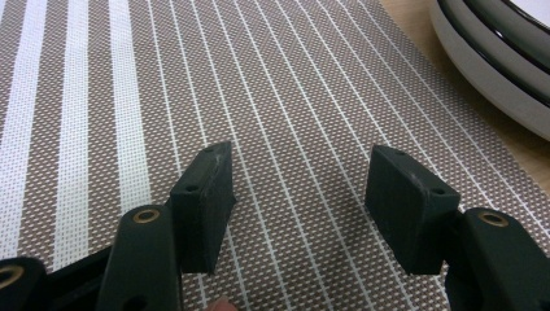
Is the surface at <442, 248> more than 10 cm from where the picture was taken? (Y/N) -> N
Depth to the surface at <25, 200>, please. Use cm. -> about 10.6 cm
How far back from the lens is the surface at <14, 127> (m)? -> about 0.122 m
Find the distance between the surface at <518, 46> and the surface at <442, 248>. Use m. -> about 0.076 m
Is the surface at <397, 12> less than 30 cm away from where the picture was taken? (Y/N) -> Y
